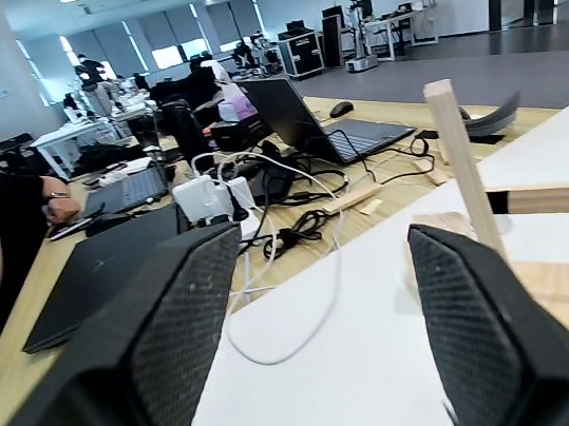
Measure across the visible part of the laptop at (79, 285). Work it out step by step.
Real size ≈ 34.4 cm
Opposite edges: (32, 330), (163, 208)
Size in pixels = √((163 − 32)² + (330 − 208)²) = 179 px
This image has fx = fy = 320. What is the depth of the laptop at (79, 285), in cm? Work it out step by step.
Distance from the camera = focal length × real size / size in pixels = 320 × 34.4 / 179 = 61.5 cm
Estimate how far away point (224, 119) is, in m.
1.16
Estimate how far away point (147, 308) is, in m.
0.06
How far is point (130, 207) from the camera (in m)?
0.90
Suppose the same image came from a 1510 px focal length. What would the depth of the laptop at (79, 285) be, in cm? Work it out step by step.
Distance from the camera = focal length × real size / size in pixels = 1510 × 34.4 / 179 = 290.2 cm
